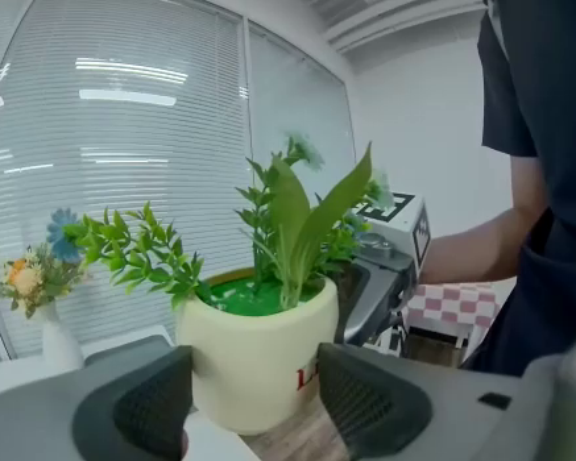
The surface at (232, 157) and the pot near (260, 357): which is further from the camera?
Answer: The surface at (232, 157)
Looking at this photo, what's the depth of the surface at (197, 161)?
Answer: ~69.9 centimeters
Tell me which of the surface at (344, 86) and the surface at (314, 252) is more distant from the lens.
Answer: The surface at (344, 86)
